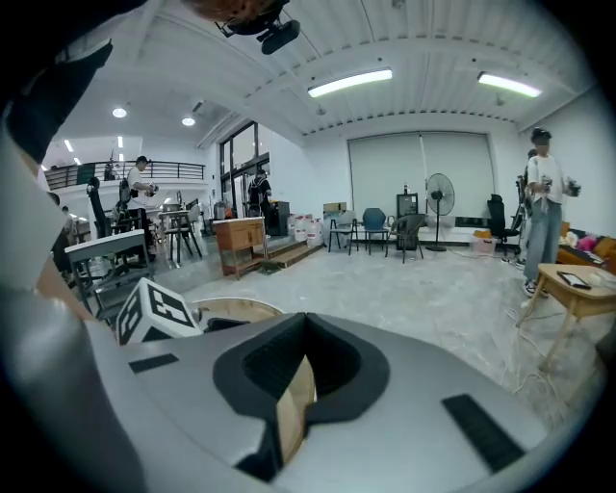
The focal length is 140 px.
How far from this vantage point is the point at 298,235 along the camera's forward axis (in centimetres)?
302.2

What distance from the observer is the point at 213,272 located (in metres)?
1.701

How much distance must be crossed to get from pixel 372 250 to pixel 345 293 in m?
1.617

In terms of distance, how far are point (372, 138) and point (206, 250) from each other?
13.841 ft

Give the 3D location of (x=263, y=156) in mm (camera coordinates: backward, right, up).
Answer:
(-4369, -1540, 2906)

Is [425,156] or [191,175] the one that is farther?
[191,175]

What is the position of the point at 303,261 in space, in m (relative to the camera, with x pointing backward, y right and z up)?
(-2.298, -0.082, -0.305)

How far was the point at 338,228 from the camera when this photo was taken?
9.344 feet

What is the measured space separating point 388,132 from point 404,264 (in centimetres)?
291.5

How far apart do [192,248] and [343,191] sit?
3443 mm

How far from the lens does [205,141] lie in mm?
5200

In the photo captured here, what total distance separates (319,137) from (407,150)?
2175 millimetres

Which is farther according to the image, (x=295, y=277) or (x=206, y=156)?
(x=206, y=156)

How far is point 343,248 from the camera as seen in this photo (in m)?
2.936

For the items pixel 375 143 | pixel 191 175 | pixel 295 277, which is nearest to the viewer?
pixel 295 277

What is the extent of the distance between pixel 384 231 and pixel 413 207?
0.765 m

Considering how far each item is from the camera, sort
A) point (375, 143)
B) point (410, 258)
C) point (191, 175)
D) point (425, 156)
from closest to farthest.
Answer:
point (410, 258) → point (425, 156) → point (375, 143) → point (191, 175)

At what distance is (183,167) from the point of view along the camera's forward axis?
503.1cm

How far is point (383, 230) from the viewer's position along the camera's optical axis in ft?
7.346

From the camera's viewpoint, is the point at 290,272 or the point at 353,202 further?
the point at 353,202

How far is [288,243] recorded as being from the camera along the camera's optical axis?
2.848 m

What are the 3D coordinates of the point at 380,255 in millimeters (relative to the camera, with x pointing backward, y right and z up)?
(-2291, 1210, -224)

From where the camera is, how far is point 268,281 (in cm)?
163.2
